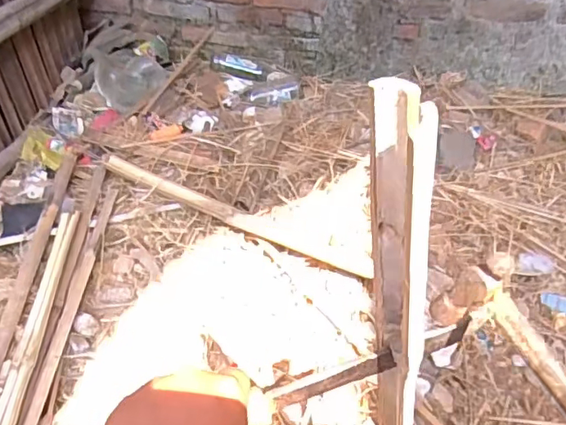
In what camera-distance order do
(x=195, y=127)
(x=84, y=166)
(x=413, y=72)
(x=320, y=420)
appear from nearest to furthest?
(x=320, y=420), (x=84, y=166), (x=195, y=127), (x=413, y=72)

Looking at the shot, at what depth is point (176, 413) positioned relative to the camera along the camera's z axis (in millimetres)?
311

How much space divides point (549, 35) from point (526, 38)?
2.61 inches

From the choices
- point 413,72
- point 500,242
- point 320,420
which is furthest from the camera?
point 413,72

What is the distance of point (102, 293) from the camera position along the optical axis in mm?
1060

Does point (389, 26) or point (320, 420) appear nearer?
point (320, 420)

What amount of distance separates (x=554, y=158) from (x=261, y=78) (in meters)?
0.900

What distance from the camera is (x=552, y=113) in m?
1.545

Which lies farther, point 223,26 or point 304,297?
point 223,26

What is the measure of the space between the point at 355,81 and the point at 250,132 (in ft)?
1.534

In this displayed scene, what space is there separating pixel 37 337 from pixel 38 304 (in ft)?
0.261

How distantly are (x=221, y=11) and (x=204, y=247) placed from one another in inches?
36.88

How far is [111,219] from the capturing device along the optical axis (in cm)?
117.9

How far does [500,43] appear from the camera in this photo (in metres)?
1.610

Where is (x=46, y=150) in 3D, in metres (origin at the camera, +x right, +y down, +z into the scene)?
(-0.632, -0.165, 1.421)

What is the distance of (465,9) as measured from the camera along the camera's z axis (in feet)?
5.169

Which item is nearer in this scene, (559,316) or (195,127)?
(559,316)

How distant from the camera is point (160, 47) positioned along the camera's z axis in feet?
5.894

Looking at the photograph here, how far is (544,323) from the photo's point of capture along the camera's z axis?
3.290 feet

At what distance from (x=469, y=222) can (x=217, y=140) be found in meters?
0.673

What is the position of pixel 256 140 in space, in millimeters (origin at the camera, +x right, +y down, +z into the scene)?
(-70, -189, 1402)

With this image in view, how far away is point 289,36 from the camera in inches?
66.68

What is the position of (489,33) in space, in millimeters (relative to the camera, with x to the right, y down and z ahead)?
(620, -536, 1598)
